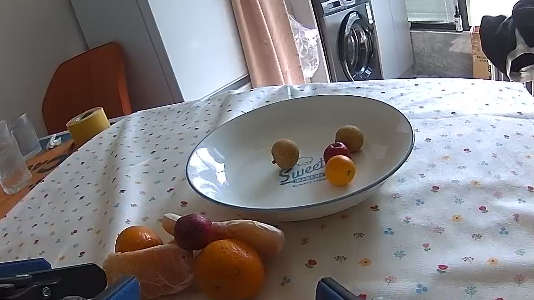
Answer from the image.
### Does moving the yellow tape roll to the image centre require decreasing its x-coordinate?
no

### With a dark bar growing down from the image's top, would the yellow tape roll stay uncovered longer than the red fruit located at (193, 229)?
no

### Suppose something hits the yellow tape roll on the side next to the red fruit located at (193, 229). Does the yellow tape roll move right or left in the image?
left

